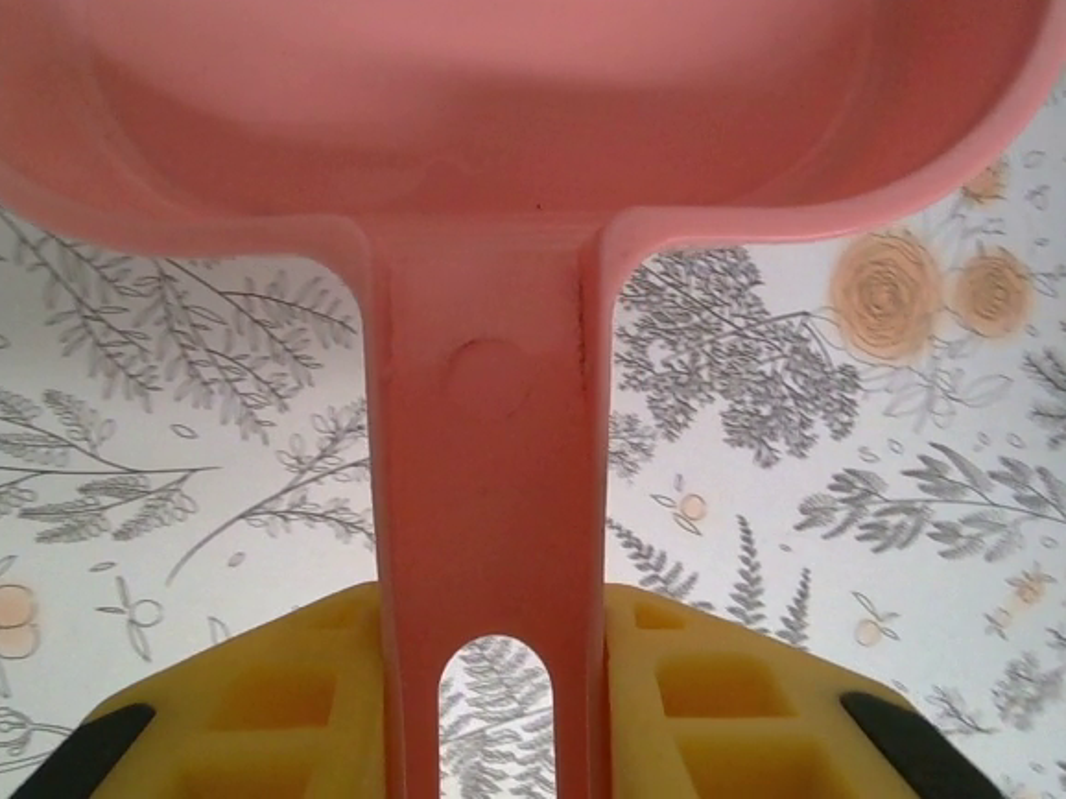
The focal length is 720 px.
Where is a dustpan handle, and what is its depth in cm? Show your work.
Position in the image: (485, 327)
Edge pixels: (377, 514), (604, 514)
Span in pixels = 604 - 377 = 227 px
Real span ≈ 2.4 cm
Distance from the camera = focal length · real span / span in pixels = 720 · 2.4 / 227 = 7.6 cm
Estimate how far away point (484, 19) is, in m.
0.11
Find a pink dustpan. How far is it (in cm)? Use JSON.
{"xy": [473, 111], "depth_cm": 10.8}
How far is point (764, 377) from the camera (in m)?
0.21
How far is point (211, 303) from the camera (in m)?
0.17
